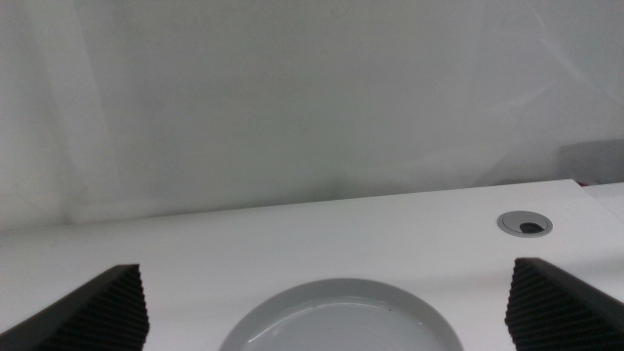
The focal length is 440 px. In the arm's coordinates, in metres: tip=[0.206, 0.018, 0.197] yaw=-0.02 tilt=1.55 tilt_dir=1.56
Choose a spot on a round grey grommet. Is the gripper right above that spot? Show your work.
Round grey grommet: pixel (521, 223)
Where the gripper would land: below the image
Gap right in the image ≈ 0.212 m
Gap up in the image ≈ 0.352 m
Image right, in the arm's axes = (cos(yaw), sin(yaw)) = (cos(-0.02), sin(-0.02)) = (1.000, -0.020)
Image up, in the arm's axes = (-sin(yaw), cos(yaw)) = (0.020, 1.000)
Move = gap right × image right + gap up × image up = 0.212 × (1.000, -0.020) + 0.352 × (0.020, 1.000) = (0.219, 0.348) m
Target = tip + move = (0.206, 0.018) + (0.219, 0.348) = (0.425, 0.366) m
Length of the move = √(0.219² + 0.348²) = 0.411 m
Lined up (within 0.02 m)? 0.411 ≥ 0.02, so no
